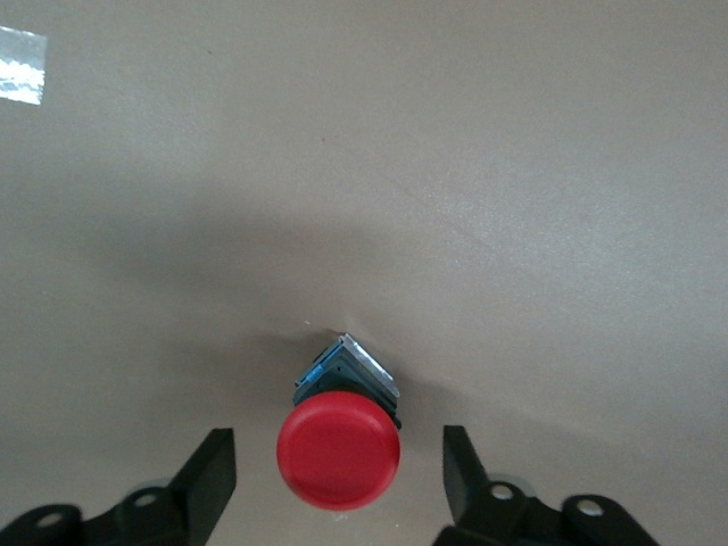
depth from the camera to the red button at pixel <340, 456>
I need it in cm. 13.5
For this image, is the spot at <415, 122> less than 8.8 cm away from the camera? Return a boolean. False
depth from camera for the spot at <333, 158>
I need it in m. 0.199
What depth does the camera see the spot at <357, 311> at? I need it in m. 0.206
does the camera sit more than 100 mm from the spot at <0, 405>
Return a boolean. True
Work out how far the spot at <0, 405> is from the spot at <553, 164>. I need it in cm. 28.5
